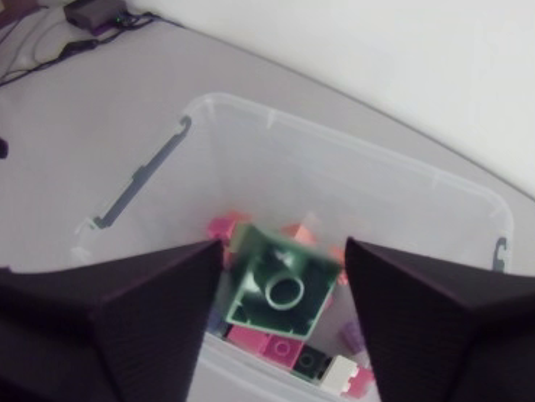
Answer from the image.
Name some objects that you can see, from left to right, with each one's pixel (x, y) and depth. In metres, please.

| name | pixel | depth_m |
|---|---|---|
| pink toy block | [222, 228] | 0.338 |
| pink toy block | [255, 343] | 0.256 |
| pink toy block | [283, 351] | 0.259 |
| pink toy block | [297, 232] | 0.325 |
| white toy block | [337, 379] | 0.230 |
| purple toy block | [351, 333] | 0.291 |
| pink toy block | [360, 383] | 0.255 |

